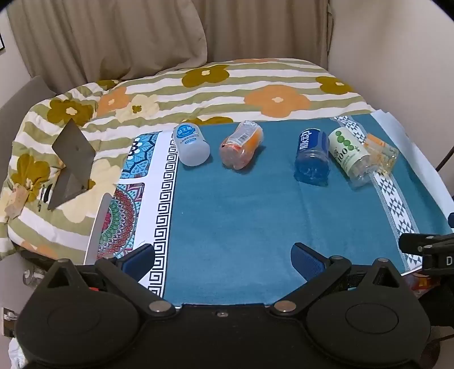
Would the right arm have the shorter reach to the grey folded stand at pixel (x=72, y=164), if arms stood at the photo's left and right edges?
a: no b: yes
a
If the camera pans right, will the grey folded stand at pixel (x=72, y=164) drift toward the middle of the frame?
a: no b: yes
a
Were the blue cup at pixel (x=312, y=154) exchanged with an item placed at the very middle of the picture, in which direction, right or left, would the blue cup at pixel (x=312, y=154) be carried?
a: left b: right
a
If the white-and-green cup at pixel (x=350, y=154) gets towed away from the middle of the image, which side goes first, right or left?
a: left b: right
b
